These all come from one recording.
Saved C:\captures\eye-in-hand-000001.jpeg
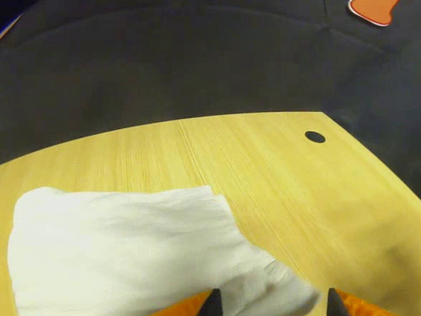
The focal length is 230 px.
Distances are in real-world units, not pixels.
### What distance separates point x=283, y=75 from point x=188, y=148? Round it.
Close to 32 cm.

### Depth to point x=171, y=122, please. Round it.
Roughly 60 cm.

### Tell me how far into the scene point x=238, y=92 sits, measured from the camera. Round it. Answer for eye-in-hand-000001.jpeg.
That's 57 cm.

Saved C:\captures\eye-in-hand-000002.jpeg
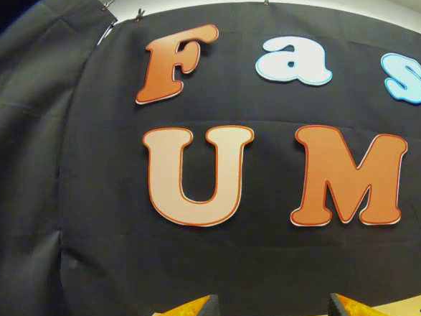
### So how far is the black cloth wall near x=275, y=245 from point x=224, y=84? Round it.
About 48 cm apart.

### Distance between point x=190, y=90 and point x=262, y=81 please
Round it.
Around 19 cm.

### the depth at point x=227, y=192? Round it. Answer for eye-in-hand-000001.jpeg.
It's 42 cm away.

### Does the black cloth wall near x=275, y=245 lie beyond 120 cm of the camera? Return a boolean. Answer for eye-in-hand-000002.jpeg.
false

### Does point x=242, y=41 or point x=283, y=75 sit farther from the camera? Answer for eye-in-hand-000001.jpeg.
point x=283, y=75

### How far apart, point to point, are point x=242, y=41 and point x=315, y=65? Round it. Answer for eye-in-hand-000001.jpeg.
approx 23 cm

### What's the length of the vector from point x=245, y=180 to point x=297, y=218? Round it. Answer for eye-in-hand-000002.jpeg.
I'd say 17 cm.

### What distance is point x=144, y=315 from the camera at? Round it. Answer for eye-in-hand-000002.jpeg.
Its depth is about 55 cm.

